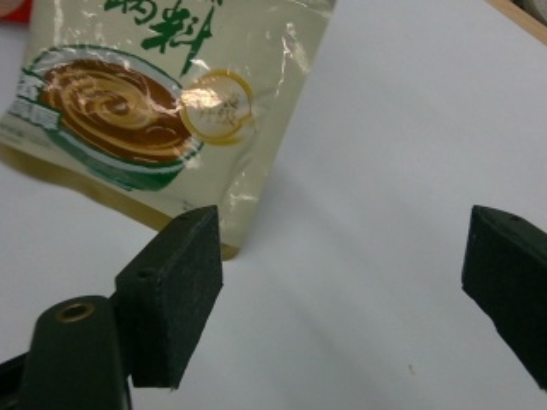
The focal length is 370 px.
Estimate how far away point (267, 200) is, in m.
0.185
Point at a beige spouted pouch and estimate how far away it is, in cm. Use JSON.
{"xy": [159, 82], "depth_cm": 16.1}
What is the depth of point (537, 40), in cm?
34.6
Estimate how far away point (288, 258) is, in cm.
17.2
